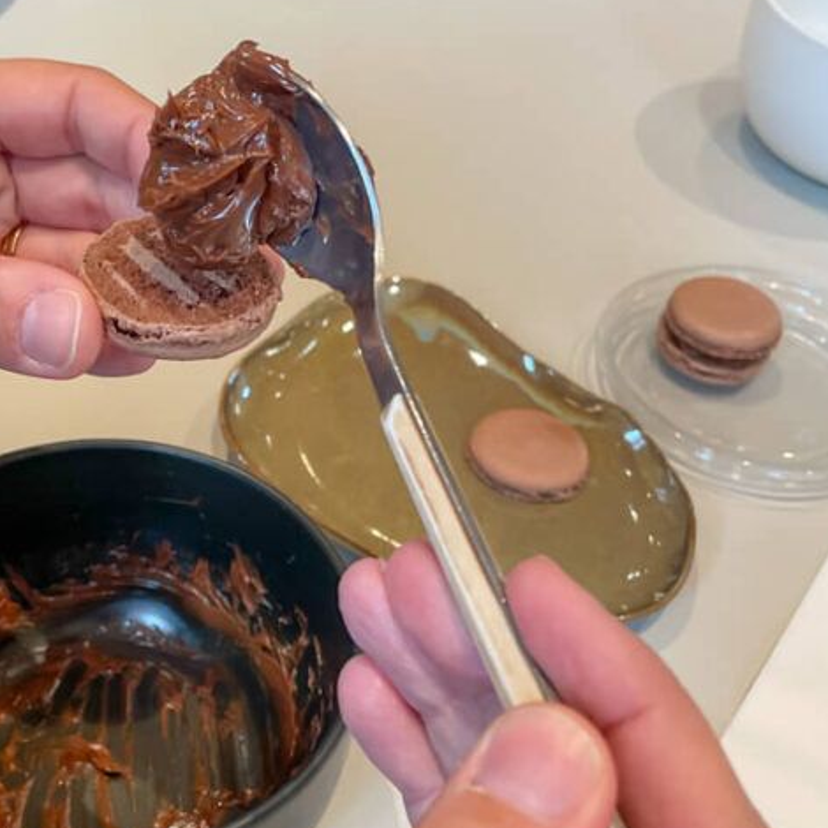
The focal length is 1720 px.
- The black ceramic bowl at [76, 696] vs the point at [397, 175], which is nearer the lens?
Options: the point at [397, 175] | the black ceramic bowl at [76, 696]
- the black ceramic bowl at [76, 696]
- Which has the larger depth value, the utensil on table at [423, 464] or the oval ceramic plate at [455, 384]?
Options: the oval ceramic plate | the utensil on table
- the oval ceramic plate
- Check whether the distance from the camera to the point at [765, 238] exceeds 10 inches.
Options: No | Yes
- Yes
- What distance is there between the black ceramic bowl at [76, 696] and the utensil on table at [423, 464]?
Options: 4.5 inches | 2.6 inches
- 4.5 inches
- Is the point at [689, 235] more distant from the camera than 50 inches?
Options: Yes | No
- No
- Measure the straight-line distance from the point at [765, 238] to the oval ceramic plate at [455, 384].
Options: 5.2 inches | 8.6 inches
- 5.2 inches
